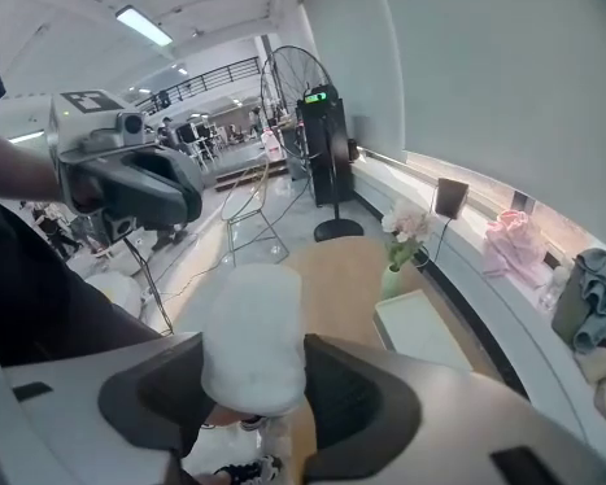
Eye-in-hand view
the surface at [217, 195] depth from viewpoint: 332.8 cm
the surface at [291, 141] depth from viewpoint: 281.9 cm
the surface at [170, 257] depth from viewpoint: 183.5 cm
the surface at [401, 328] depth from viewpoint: 45.7 cm
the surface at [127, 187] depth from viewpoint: 9.5 cm
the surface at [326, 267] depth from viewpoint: 77.8 cm
